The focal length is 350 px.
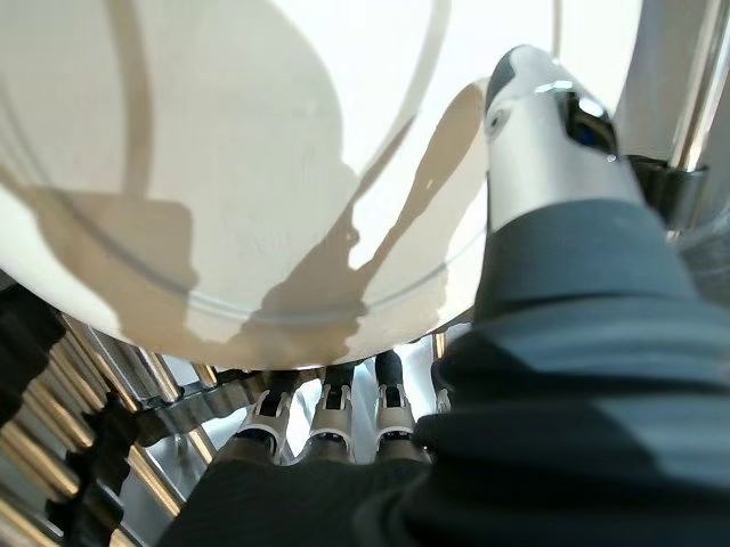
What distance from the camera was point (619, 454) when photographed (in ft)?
0.142

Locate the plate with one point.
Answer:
(264, 147)

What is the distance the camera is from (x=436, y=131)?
110 mm
